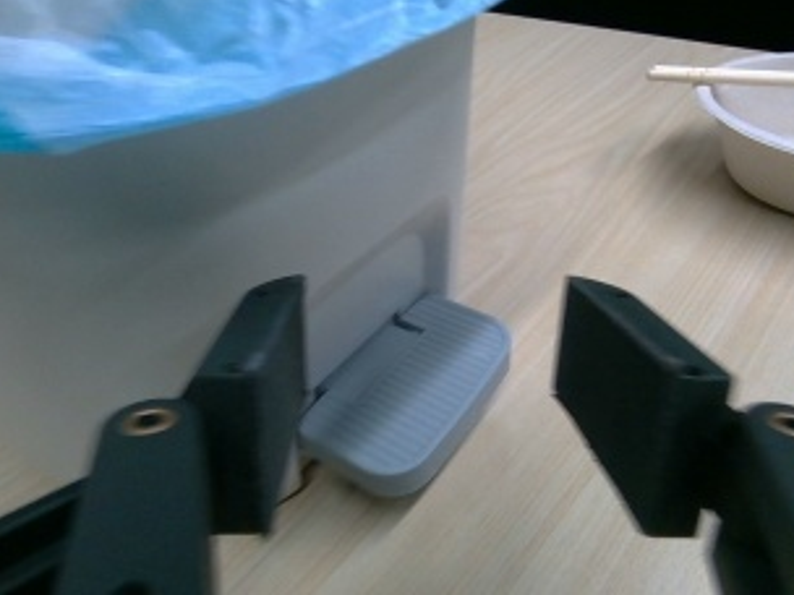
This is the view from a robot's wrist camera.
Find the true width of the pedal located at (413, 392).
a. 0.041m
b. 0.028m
a
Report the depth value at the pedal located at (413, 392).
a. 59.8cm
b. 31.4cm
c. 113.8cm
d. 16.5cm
d
